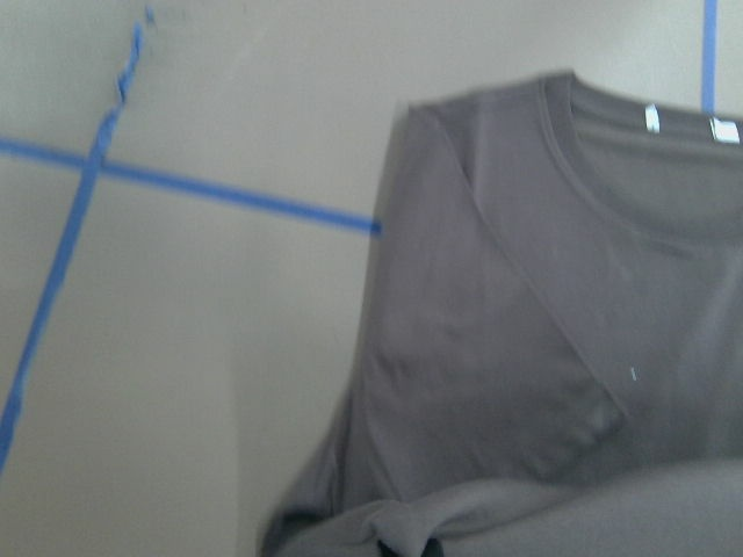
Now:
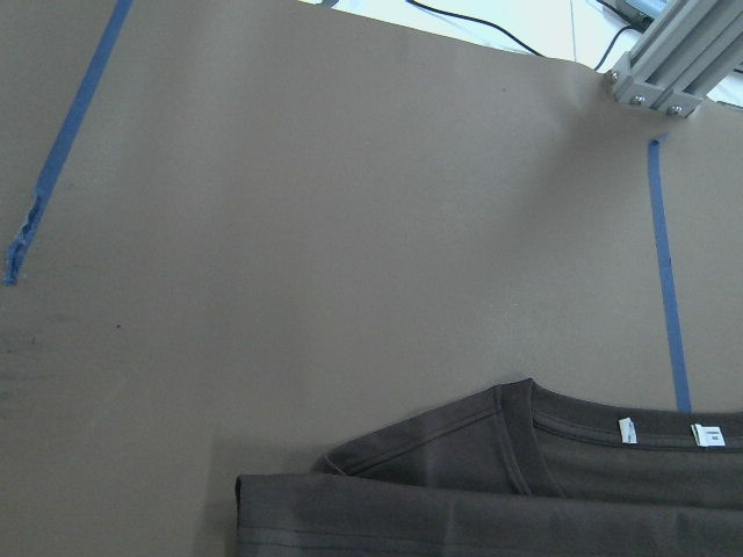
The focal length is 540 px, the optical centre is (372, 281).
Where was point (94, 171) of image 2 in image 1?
out of view
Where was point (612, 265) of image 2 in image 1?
out of view
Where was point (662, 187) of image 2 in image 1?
out of view
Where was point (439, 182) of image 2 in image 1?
out of view
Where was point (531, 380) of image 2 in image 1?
[571, 71]
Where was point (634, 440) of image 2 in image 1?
[657, 127]
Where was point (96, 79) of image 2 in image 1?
out of view
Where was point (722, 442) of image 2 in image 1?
[736, 137]
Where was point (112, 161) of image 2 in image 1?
out of view
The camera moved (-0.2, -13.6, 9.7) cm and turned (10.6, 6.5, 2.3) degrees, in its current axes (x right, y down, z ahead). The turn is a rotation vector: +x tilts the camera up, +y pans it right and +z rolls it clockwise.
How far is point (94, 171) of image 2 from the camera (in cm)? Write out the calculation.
Match in image 1: out of view, so can't triangulate
Depth by eye: about 32.2 cm
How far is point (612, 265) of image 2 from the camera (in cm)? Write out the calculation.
Match in image 1: out of view, so can't triangulate
Depth by eye: about 36.7 cm
